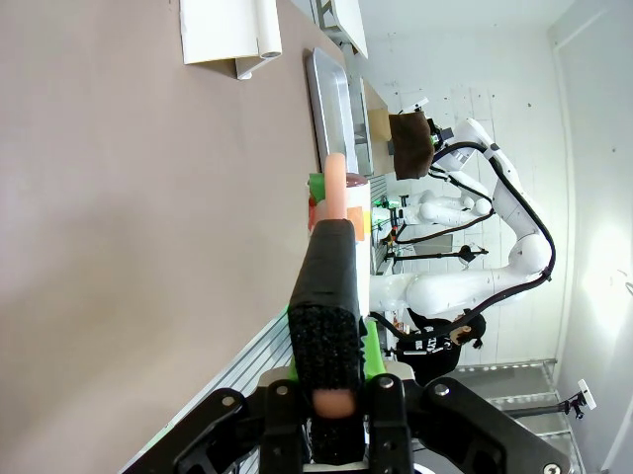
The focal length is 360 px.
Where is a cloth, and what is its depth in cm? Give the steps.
Position in the image: (412, 142)
Endpoints: (392, 146), (432, 142)
Size in pixels = sqrt((432 - 392)^2 + (146 - 142)^2) = 40 px
Actual size ≈ 9.2 cm
Depth = focal length * actual size / size in pixels = 360 * 9.2 / 40 = 82.8 cm
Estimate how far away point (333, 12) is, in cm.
108.5
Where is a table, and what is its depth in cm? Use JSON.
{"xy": [138, 228], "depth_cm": 28.6}
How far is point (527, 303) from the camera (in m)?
4.057
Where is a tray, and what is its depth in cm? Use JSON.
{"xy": [330, 99], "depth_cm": 89.4}
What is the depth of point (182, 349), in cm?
33.2
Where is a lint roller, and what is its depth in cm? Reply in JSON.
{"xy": [335, 197], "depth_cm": 17.8}
